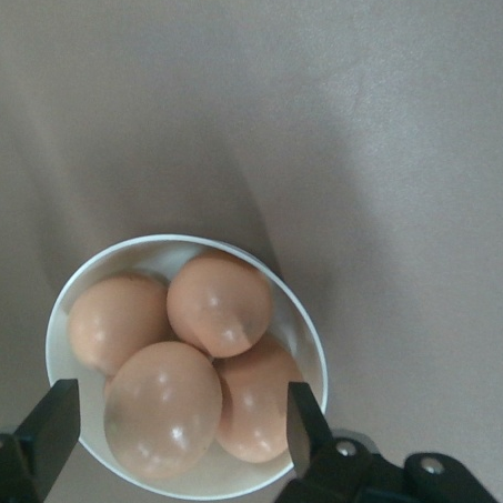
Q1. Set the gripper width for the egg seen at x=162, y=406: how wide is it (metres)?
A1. Width-wise, the egg seen at x=162, y=406 comes in at 0.048 m.

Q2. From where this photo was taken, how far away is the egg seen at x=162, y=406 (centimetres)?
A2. The depth of the egg seen at x=162, y=406 is 14.8 cm.

